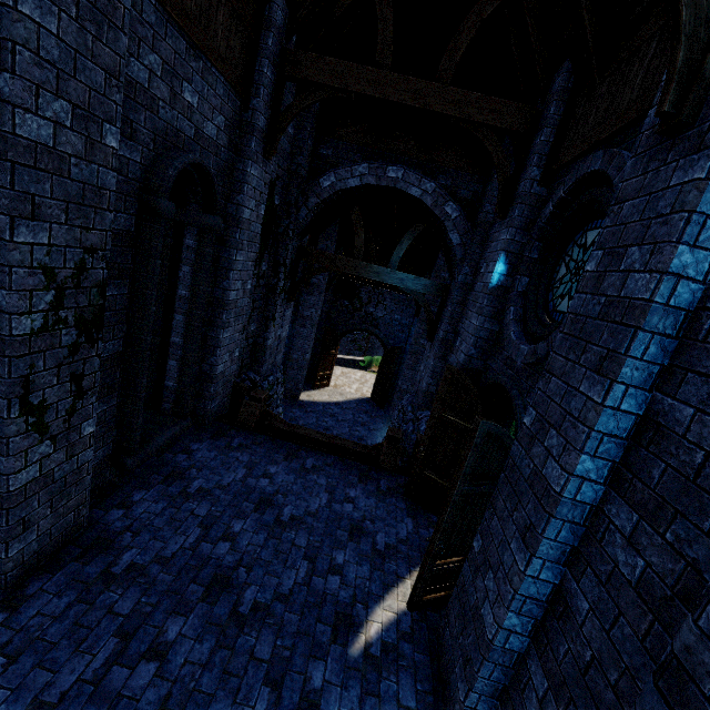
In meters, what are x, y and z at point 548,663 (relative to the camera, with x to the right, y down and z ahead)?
(1.45, 2.32, 2.67)

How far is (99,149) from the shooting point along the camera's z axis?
10.3ft

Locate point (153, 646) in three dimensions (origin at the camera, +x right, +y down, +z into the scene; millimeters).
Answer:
(-1916, 2772, 3379)

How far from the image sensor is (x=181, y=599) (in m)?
3.86

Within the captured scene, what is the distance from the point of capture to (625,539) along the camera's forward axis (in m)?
2.30

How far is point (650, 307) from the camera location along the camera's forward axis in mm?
2291

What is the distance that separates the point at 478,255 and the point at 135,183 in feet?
23.6

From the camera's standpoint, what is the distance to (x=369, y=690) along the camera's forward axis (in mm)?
3484

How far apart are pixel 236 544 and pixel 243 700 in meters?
1.76

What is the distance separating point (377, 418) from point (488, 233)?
36.4 feet

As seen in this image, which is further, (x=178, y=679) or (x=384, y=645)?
(x=384, y=645)

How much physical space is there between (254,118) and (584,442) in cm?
646

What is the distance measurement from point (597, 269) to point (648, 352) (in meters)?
0.92

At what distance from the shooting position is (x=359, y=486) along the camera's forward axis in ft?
21.8

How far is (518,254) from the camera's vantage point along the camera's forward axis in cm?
584

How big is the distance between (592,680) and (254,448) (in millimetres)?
5845

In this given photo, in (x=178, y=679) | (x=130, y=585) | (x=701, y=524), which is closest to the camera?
(x=701, y=524)

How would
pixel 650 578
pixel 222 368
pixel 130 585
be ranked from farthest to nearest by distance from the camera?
pixel 222 368 → pixel 130 585 → pixel 650 578

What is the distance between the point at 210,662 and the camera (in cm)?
337

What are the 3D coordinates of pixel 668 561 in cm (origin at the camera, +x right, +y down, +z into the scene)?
(175, 115, 198)

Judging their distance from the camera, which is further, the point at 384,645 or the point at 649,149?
the point at 384,645

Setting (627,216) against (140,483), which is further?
(140,483)

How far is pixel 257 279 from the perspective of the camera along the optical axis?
27.9ft
